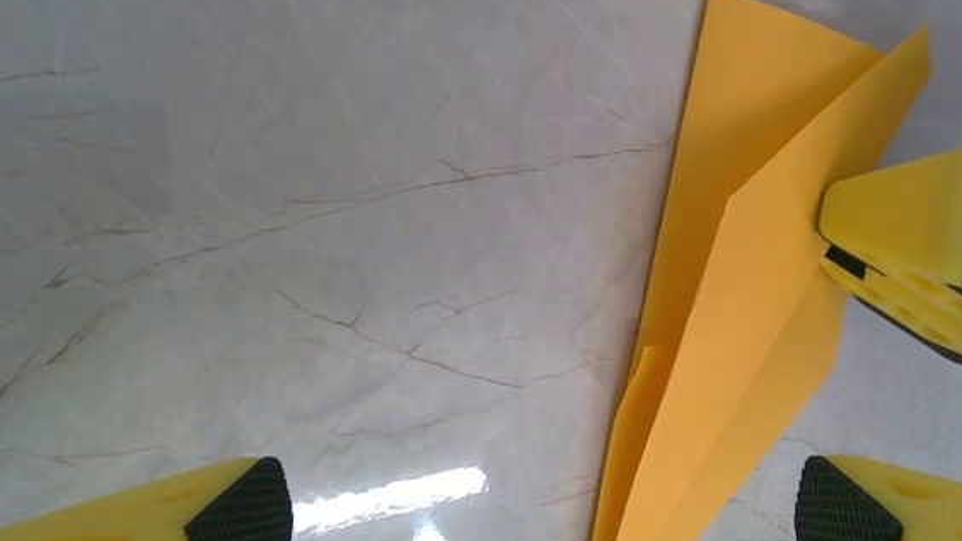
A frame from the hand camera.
Give the up/down error between the gripper's forward axis and the orange-yellow paper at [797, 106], measured in the wrist camera view. Report lengths in millimetres. Count down as positive.
=> -20
would 260 millimeters of forward travel leave the gripper short of the orange-yellow paper
=> no
Which way is the orange-yellow paper from the gripper, left or right?
=> right
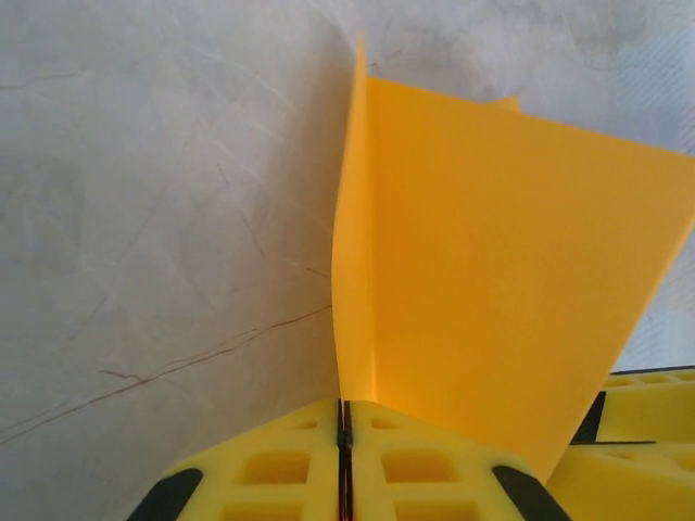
Give the up/down error between the gripper's forward axis and the orange-yellow paper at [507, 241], measured in the wrist camera view. Report lengths in millimetres. Positive means down.
=> -29
would 70 millimeters of forward travel leave the gripper short of the orange-yellow paper
=> no
Which way is the orange-yellow paper from the gripper, left or right?
=> right
